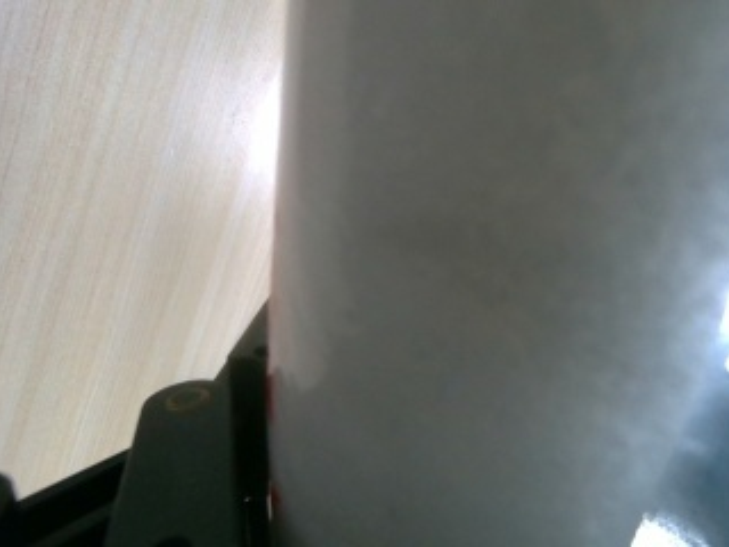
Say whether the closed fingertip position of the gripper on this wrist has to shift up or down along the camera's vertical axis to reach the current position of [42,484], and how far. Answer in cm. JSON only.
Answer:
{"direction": "down", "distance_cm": 7.7}

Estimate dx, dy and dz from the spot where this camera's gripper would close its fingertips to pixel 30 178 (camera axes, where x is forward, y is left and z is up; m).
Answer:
(0.048, 0.120, 0.038)

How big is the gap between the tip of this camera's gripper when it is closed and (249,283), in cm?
20.4

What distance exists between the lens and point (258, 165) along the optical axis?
0.262 meters

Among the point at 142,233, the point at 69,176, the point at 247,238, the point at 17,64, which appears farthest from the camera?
the point at 247,238

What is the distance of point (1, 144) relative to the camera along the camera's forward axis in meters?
0.148

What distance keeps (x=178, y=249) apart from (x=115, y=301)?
0.036 m

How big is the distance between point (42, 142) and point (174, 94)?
0.176 ft

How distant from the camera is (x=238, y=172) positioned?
9.77 inches

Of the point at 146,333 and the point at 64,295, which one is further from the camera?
the point at 146,333

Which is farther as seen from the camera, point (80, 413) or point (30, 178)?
point (80, 413)

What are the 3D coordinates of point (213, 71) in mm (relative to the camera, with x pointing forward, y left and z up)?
(209, 62, 83)

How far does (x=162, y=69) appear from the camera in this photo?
18.7cm

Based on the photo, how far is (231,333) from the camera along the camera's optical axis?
297 millimetres

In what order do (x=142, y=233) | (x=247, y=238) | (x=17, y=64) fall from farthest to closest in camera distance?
(x=247, y=238) > (x=142, y=233) > (x=17, y=64)

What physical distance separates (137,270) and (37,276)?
4.2 cm

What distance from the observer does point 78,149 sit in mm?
170

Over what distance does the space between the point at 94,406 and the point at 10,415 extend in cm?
3.9

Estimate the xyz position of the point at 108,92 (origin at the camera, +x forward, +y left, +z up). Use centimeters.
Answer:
(17.1, 8.5, 6.0)

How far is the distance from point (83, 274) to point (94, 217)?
22 millimetres

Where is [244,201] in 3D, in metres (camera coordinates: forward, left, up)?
(0.262, 0.061, 0.037)

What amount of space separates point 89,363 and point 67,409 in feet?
0.065

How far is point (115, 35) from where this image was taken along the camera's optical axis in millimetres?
166

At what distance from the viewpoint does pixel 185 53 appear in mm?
193

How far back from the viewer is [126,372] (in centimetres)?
23.0
